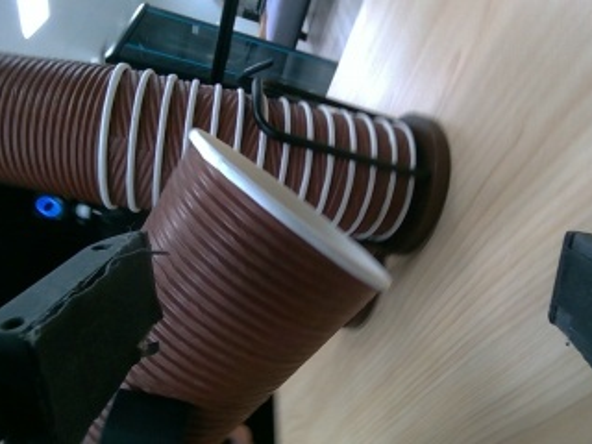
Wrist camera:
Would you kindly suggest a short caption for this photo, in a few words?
Ribbed paper cup beside a cup stack
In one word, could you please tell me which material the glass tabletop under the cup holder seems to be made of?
Wood
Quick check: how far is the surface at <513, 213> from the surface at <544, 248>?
Roughly 1.1 inches.
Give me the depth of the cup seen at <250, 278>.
Roughly 4.4 inches.
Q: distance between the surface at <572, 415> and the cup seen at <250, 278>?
Roughly 5.6 inches.
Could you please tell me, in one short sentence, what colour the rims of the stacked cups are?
The rims of the stacked cups are white.
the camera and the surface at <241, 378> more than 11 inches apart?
No.
